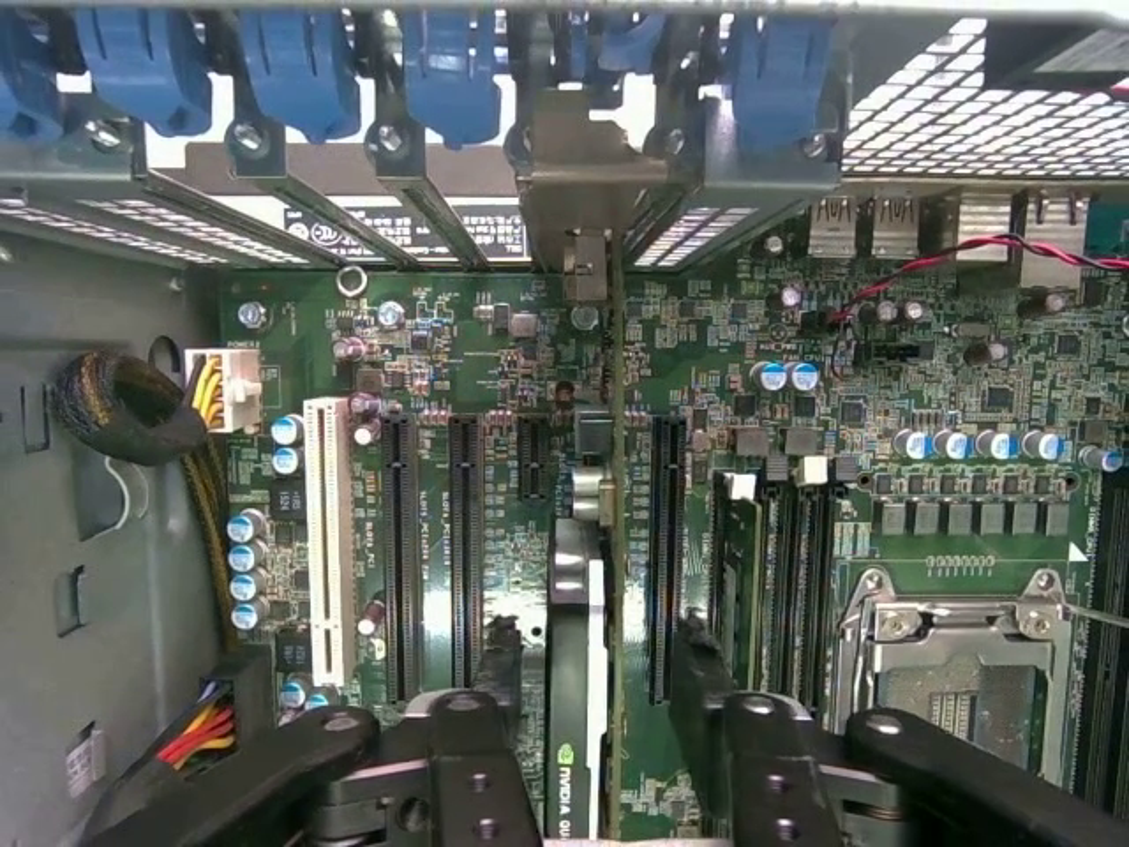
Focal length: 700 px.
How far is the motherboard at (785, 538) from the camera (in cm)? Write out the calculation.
Real size ~ 27.0 cm
Endpoints: (234, 565), (1095, 524)
Apparent size = sqrt((1095 - 234)**2 + (565 - 524)**2) = 862 px
Distance from the camera = focal length * real size / apparent size = 700 * 27.0 / 862 = 21.9 cm
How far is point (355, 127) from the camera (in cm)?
9.5
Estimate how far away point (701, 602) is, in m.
0.219
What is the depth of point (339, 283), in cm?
20.7
